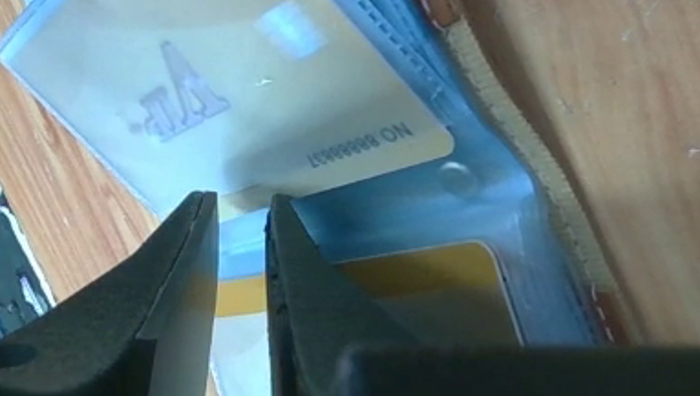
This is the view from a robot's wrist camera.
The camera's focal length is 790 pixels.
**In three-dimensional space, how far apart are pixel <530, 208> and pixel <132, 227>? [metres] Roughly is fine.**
About 0.13 metres, straight-line.

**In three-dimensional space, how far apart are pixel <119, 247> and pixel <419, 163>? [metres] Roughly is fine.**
About 0.13 metres, straight-line.

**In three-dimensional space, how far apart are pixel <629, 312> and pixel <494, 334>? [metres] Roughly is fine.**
About 0.02 metres, straight-line.

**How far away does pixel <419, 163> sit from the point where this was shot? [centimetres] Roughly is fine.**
Its depth is about 12 centimetres.

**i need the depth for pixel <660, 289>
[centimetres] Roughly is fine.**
Somewhere near 11 centimetres.

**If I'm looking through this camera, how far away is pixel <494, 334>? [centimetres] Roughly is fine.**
Pixel <494, 334> sits about 12 centimetres away.

